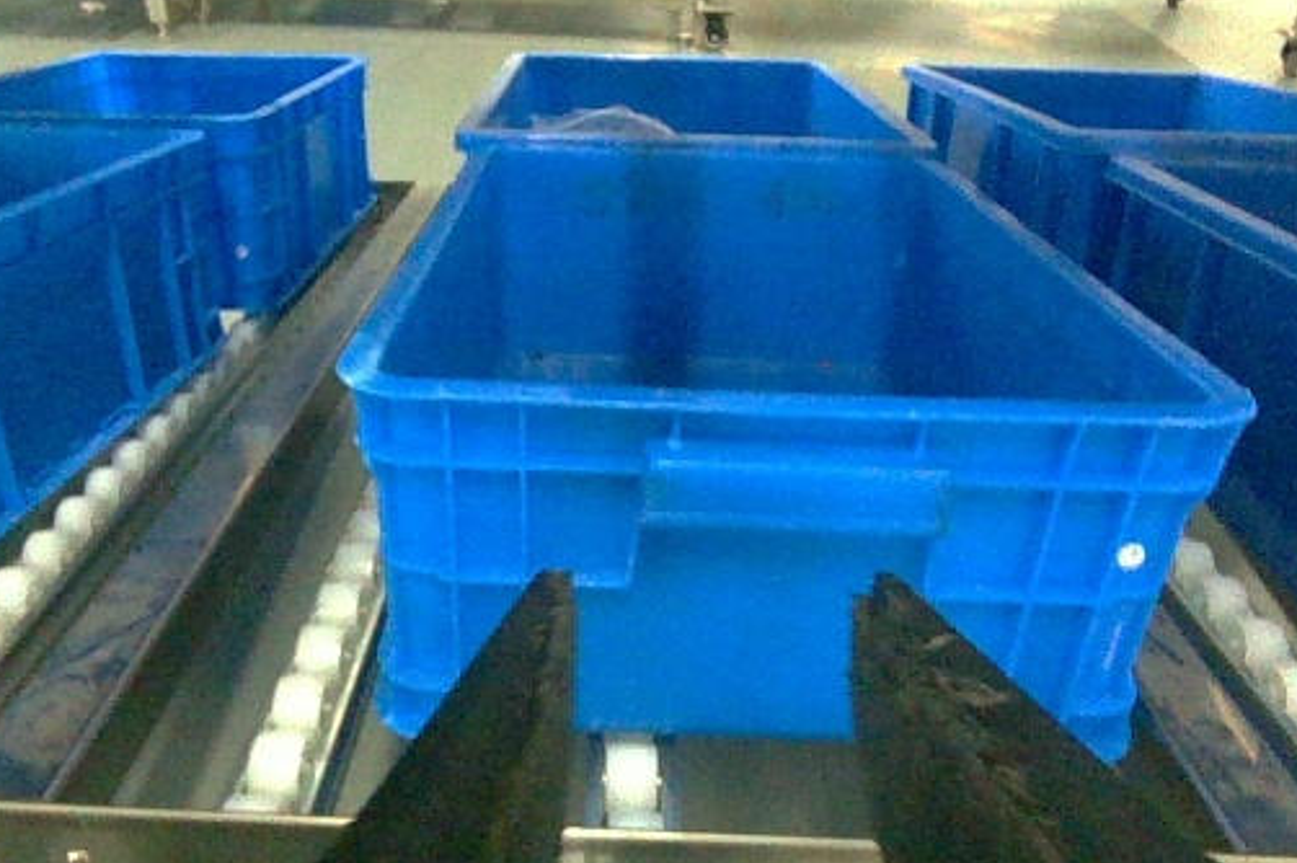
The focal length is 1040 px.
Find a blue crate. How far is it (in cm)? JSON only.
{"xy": [693, 458], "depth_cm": 35.0}
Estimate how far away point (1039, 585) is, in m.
0.39
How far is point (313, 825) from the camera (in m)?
0.38
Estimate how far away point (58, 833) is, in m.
0.39
